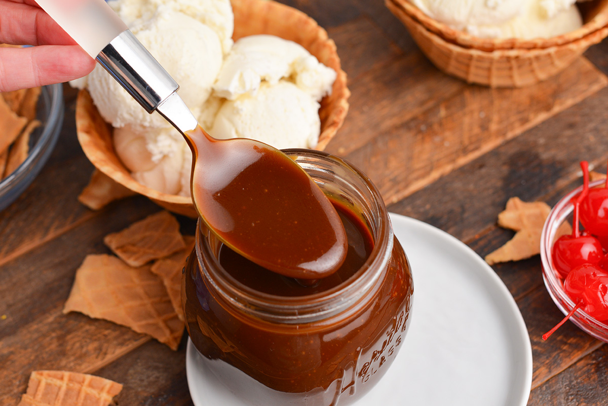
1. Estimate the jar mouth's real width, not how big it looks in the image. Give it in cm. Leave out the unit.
5.8
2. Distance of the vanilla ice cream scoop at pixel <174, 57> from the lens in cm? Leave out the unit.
30.4
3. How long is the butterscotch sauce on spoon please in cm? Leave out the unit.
6.7
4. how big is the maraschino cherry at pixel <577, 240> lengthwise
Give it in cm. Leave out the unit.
4.6
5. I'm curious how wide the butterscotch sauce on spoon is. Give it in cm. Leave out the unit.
3.5
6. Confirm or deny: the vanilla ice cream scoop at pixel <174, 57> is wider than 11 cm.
No
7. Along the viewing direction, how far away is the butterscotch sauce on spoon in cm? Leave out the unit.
24.2
